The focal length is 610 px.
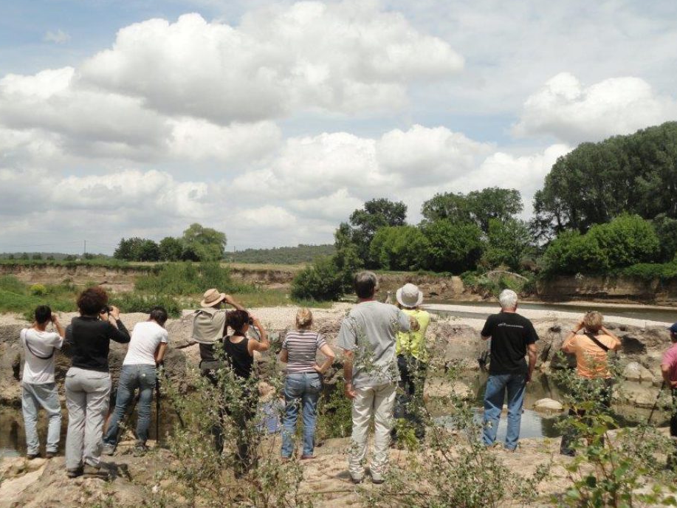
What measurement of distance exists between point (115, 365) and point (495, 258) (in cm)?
5698

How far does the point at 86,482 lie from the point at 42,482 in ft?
1.77

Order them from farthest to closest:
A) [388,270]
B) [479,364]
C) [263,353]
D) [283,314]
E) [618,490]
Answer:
[388,270] → [283,314] → [479,364] → [263,353] → [618,490]

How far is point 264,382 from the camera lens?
33.6 ft

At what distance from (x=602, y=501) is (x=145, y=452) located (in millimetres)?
4704

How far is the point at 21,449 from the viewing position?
956cm

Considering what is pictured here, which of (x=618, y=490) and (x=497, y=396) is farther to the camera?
(x=497, y=396)

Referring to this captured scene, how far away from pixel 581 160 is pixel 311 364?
59363mm

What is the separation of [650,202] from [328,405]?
53.3 m

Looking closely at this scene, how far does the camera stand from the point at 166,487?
587 cm

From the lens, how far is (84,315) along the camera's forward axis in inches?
249

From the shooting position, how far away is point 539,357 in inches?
795

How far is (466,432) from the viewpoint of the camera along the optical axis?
449 centimetres

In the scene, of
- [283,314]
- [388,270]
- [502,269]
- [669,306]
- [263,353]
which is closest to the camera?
[263,353]

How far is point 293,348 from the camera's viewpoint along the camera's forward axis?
6815 millimetres

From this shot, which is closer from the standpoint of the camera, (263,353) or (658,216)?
(263,353)

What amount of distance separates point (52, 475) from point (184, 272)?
43.9 m

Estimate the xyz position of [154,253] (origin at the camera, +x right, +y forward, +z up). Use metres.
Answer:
(-21.63, 71.45, 0.02)

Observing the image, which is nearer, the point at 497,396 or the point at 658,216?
the point at 497,396

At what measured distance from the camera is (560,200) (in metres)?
62.7

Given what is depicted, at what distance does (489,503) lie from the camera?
4176mm

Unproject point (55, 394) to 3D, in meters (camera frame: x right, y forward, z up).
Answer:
(-3.51, 7.47, -1.75)

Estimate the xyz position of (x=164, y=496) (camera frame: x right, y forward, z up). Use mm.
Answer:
(-1477, 5097, -2057)
